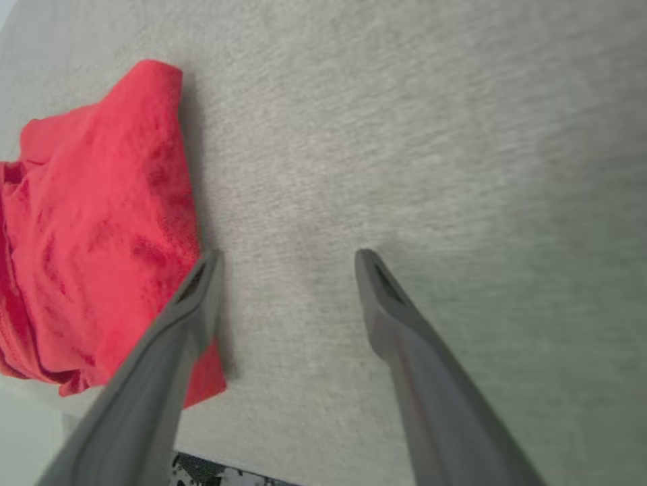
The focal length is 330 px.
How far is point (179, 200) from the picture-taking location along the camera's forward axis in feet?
0.466

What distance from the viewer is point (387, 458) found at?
0.410 feet

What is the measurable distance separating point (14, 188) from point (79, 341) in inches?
4.43

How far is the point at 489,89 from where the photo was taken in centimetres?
9.9

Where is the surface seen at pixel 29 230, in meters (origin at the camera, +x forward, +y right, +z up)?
(0.170, -0.170, 0.007)

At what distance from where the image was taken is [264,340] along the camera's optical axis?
0.467 ft

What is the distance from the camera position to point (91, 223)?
0.466 ft

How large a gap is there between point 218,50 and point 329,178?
82 millimetres

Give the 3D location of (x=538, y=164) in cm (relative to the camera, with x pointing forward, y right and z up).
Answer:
(9.5, 5.8, 2.2)

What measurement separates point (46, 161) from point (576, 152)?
0.261m

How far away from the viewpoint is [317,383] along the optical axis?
0.134m

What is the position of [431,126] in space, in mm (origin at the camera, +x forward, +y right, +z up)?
(106, 33, 36)

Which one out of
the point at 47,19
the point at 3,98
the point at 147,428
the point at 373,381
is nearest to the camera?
the point at 147,428

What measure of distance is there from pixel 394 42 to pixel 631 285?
0.313 feet

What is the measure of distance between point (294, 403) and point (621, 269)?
0.119 m

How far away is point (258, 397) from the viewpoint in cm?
14.8

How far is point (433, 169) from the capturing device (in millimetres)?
107

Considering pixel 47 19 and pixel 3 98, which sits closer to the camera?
pixel 47 19

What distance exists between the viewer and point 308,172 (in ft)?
0.410

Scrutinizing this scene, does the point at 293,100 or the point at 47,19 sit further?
the point at 47,19

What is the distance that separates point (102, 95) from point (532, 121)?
0.220 meters

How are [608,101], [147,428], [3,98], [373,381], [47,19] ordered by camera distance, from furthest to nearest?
[3,98] > [47,19] > [373,381] > [608,101] > [147,428]
